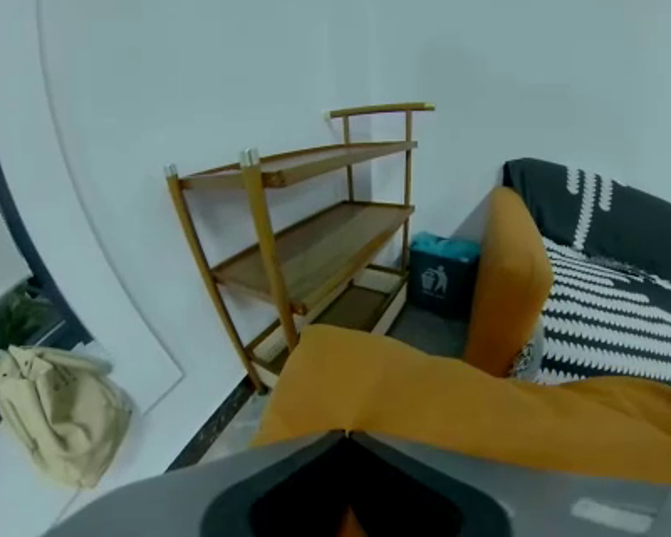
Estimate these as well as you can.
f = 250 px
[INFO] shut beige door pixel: not in the image
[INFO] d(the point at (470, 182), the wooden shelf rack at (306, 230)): 65.4 cm
